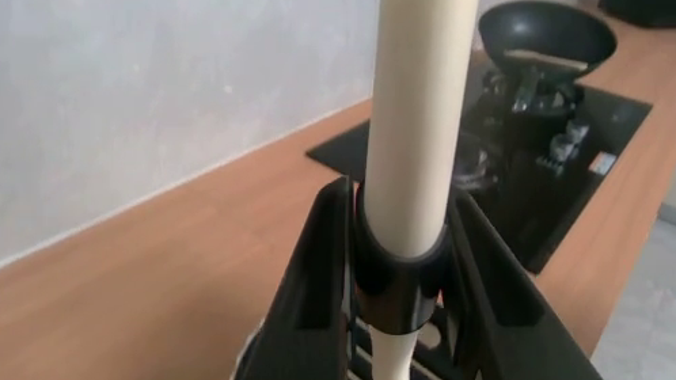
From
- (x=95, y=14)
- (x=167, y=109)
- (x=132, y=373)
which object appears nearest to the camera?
(x=132, y=373)

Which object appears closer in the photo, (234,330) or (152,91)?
(234,330)

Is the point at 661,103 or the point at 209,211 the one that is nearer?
the point at 209,211

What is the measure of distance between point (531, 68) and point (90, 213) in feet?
2.648

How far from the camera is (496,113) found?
2.784 feet

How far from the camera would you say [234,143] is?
76.7 centimetres

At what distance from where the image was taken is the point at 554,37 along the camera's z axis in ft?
3.364

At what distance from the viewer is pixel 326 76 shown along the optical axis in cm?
87.6

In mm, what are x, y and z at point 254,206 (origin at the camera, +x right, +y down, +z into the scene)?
(-123, 25, 662)

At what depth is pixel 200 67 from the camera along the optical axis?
66.4 cm

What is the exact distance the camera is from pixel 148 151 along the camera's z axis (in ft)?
2.156

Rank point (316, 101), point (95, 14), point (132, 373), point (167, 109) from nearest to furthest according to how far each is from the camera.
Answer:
point (132, 373) → point (95, 14) → point (167, 109) → point (316, 101)

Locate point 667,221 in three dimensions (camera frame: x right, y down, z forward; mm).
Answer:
(1481, 142, 1890)

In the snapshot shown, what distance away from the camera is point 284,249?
0.588m

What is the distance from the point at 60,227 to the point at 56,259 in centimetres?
5.7

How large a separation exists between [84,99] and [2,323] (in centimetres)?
27.0

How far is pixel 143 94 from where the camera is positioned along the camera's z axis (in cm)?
61.5

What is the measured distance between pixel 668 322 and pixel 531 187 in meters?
1.285

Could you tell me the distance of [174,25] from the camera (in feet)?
1.989

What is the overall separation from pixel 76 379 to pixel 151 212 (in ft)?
0.842

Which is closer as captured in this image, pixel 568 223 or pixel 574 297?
pixel 574 297

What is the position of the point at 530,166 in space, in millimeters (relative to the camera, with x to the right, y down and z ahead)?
(315, -39, 712)

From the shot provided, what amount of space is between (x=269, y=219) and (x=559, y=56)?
0.792 metres
